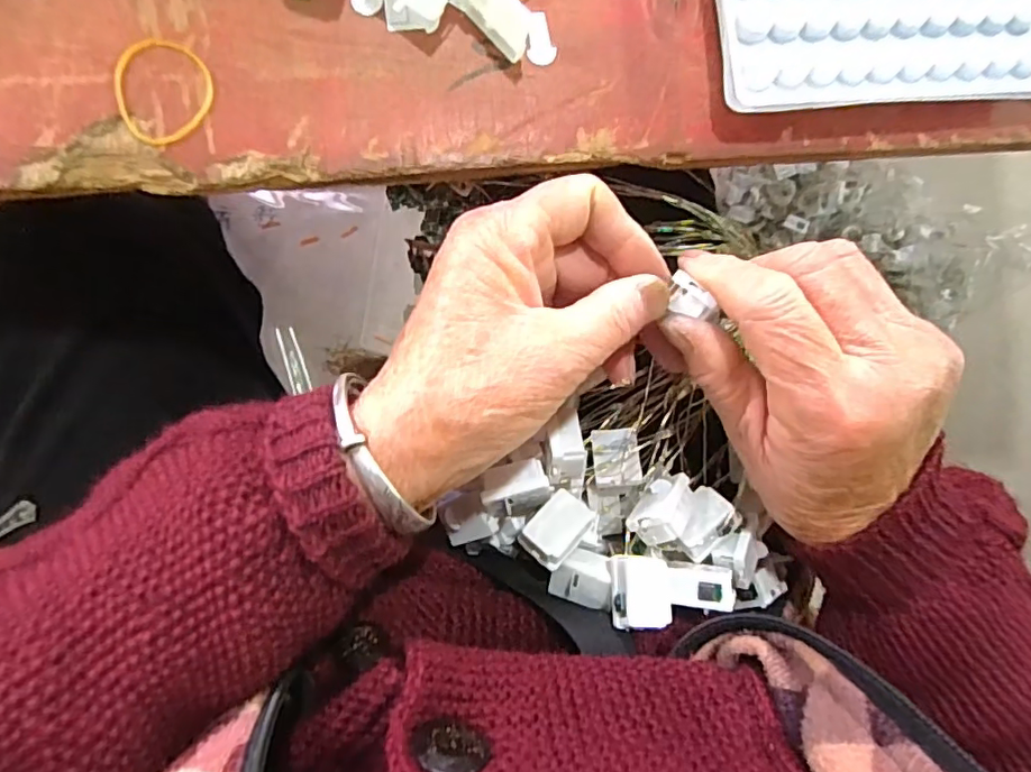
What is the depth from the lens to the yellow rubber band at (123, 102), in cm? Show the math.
Edges: (162, 38), (162, 150)
Real span across the line of sight ≈ 3.5 cm
Span in pixels = 150 - 38 = 112 px
Focal length ≈ 630 px
Distance = focal length * real span / span in pixels = 630 * 3.5 / 112 = 19.7 cm
